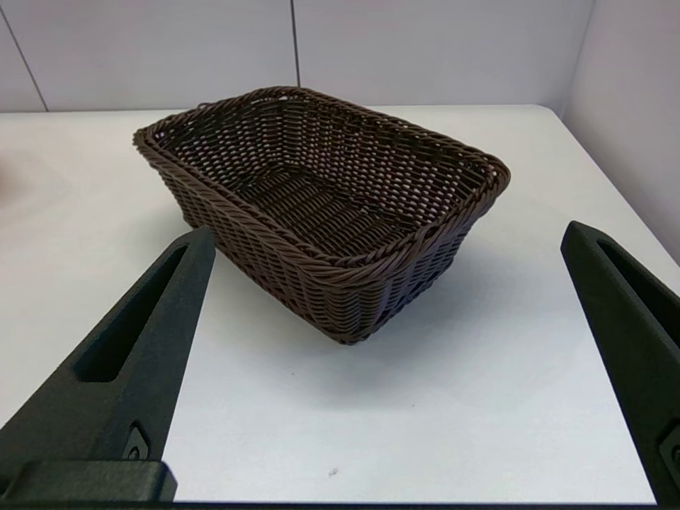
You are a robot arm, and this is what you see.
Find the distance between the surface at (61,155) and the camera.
66.3 cm
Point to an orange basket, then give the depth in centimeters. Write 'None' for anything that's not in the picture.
None
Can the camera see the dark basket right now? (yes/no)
yes
